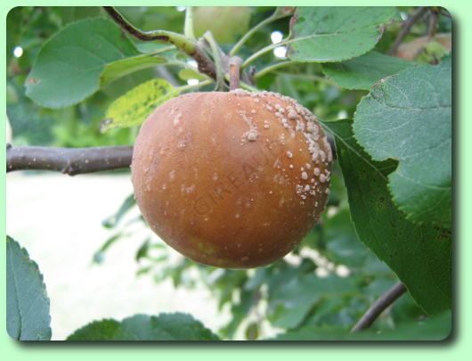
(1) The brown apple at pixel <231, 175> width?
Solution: Roughly 0.069m.
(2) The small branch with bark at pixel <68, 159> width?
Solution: Roughly 0.011m.
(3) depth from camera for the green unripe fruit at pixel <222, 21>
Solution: Roughly 0.359m.
